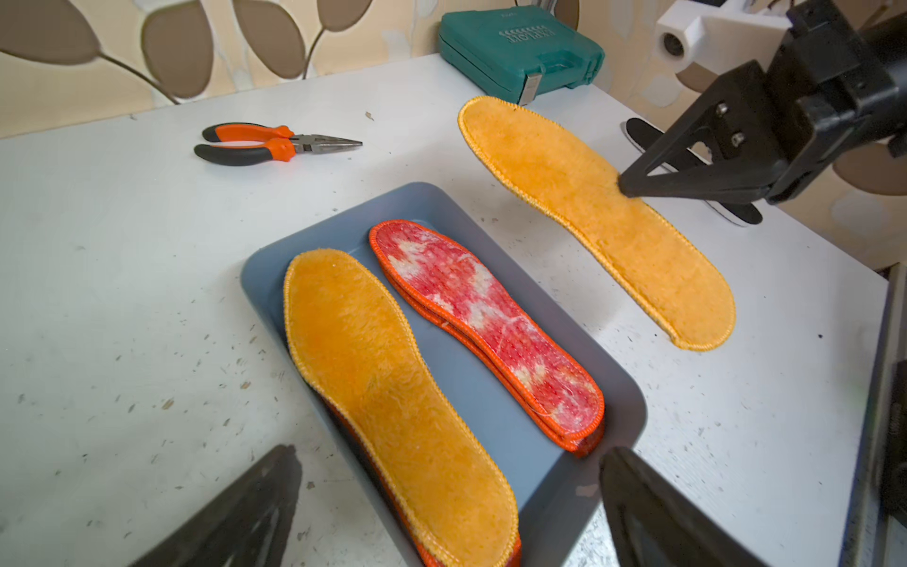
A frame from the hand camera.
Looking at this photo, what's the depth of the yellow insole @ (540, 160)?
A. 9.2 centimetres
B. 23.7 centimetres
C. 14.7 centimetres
B

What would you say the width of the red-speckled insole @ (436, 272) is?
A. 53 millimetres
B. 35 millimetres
A

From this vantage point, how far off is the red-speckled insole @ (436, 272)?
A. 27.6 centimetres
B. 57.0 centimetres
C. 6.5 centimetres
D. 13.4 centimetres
A

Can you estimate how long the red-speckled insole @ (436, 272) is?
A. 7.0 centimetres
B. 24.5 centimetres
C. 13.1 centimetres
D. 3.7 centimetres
B

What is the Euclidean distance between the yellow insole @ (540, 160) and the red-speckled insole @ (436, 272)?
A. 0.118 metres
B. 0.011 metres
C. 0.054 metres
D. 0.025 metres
A

